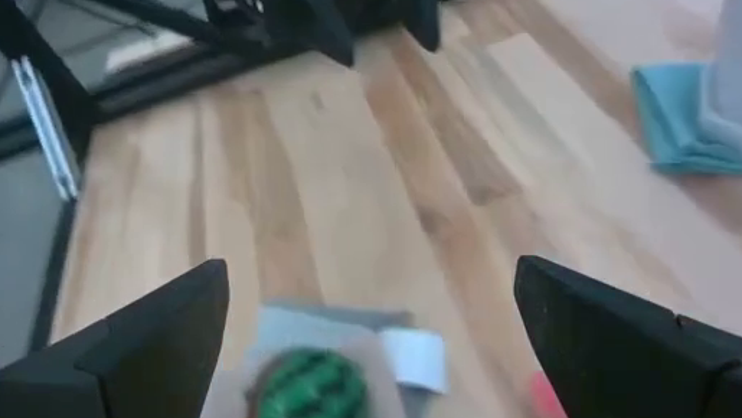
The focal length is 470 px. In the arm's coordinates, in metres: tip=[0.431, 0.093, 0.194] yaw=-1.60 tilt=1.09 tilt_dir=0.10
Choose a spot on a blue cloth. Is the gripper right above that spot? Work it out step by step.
Blue cloth: pixel (680, 136)
Going straight down, the gripper lands: below the image
Gap right in the image: about 0.198 m
Gap up in the image: about 0.186 m
Image right, in the arm's axes = (cos(yaw), sin(yaw)) = (cos(-1.60), sin(-1.60)) = (-0.029, -1.000)
Image up, in the arm's axes = (-sin(yaw), cos(yaw)) = (1.000, -0.029)
Move = gap right * image right + gap up * image up = 0.198 * (-0.029, -1.000) + 0.186 * (1.000, -0.029) = (0.180, -0.203) m
New position = tip + move = (0.431, 0.093) + (0.180, -0.203) = (0.611, -0.110) m
Distance to move = sqrt(0.180^2 + (-0.203)^2) = 0.271 m
Lined up (within 0.02 m)? 0.271 >= 0.02, so no
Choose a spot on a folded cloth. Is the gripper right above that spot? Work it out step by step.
Folded cloth: pixel (371, 343)
Going straight down, the gripper lands: below the image
Gap right in the image: about -0.028 m
Gap up in the image: about 0.060 m
Image right, in the arm's axes = (cos(yaw), sin(yaw)) = (cos(-1.60), sin(-1.60)) = (-0.029, -1.000)
Image up, in the arm's axes = (-sin(yaw), cos(yaw)) = (1.000, -0.029)
Move = gap right * image right + gap up * image up = -0.028 * (-0.029, -1.000) + 0.060 * (1.000, -0.029) = (0.061, 0.026) m
New position = tip + move = (0.431, 0.093) + (0.061, 0.026) = (0.492, 0.119) m
Distance to move = sqrt(0.061^2 + 0.026^2) = 0.066 m
Lined up (within 0.02 m)? 0.066 >= 0.02, so no
